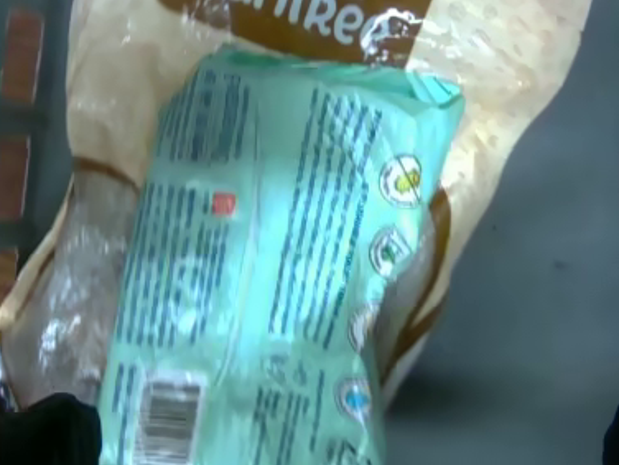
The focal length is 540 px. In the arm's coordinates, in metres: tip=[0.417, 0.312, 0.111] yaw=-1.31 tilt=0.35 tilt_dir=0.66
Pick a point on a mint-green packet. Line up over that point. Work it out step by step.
Mint-green packet: at (279, 267)
Spot straight below the gripper: (363, 356)
Error right in the image ≈ -0.021 m
Error up in the image ≈ 0.020 m
Image right, in the arm's axes = (cos(yaw), sin(yaw)) = (cos(-1.31), sin(-1.31)) = (0.258, -0.966)
Image up, in the arm's axes = (-sin(yaw), cos(yaw)) = (0.966, 0.258)
Move = error right · image right + error up · image up = -0.021 · (0.258, -0.966) + 0.020 · (0.966, 0.258) = (0.014, 0.025) m
Goal = tip + move = (0.417, 0.312) + (0.014, 0.025) = (0.431, 0.337) m
Distance to move = √(0.014² + 0.025²) = 0.029 m
Lined up before moving (within 0.02 m)? 0.029 ≥ 0.02, so no
